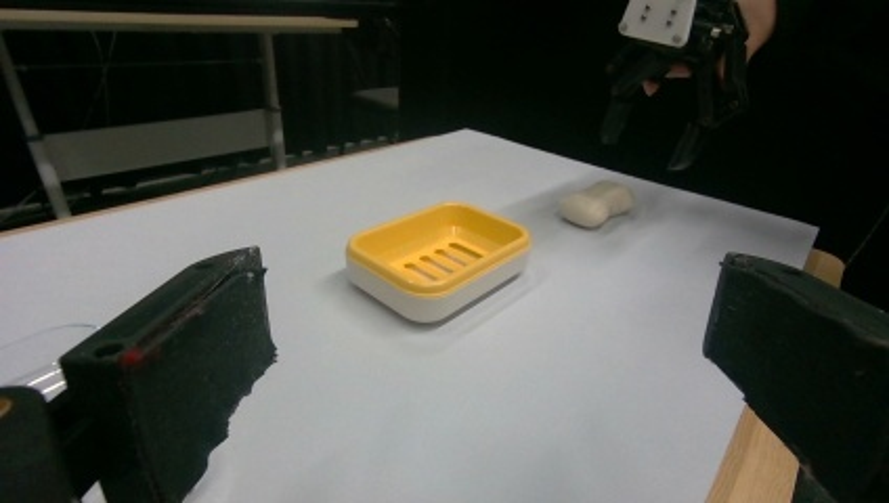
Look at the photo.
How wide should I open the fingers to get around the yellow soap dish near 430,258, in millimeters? About 138 millimeters, judging by the image.
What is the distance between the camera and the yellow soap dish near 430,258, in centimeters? Looks like 36.7 centimeters.
